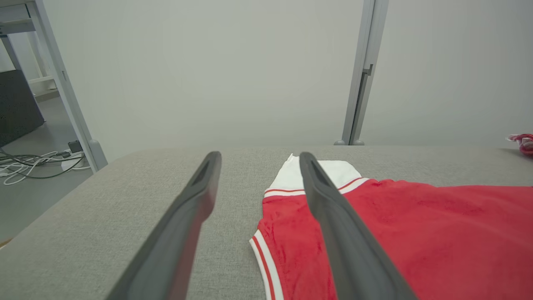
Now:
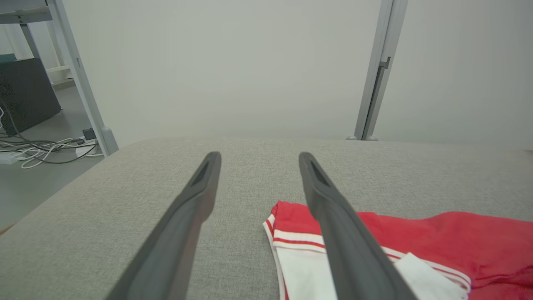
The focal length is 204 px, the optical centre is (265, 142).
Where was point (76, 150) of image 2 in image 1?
[62, 163]
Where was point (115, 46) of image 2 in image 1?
[102, 58]
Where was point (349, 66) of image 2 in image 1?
[335, 74]
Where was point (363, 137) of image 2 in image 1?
[350, 142]
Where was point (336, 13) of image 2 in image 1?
[320, 24]
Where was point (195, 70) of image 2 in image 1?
[184, 80]
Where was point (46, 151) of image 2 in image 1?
[30, 165]
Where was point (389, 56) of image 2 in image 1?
[371, 64]
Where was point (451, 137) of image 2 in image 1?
[433, 138]
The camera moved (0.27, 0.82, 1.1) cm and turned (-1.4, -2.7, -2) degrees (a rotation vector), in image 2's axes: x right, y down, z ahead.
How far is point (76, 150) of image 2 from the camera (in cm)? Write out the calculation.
Same point in image 1: (62, 163)
Lens distortion: too large to triangulate
Estimated depth: about 120.8 cm
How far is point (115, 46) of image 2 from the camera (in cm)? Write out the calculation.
Same point in image 1: (102, 58)
Lens distortion: small
With the camera's turn undone = (102, 58) rotated by (1.4, 2.7, 2) degrees = (119, 50)
Shift in x = 119 - 115 = 4 px, too small to triangulate
Estimated depth: about 68.9 cm
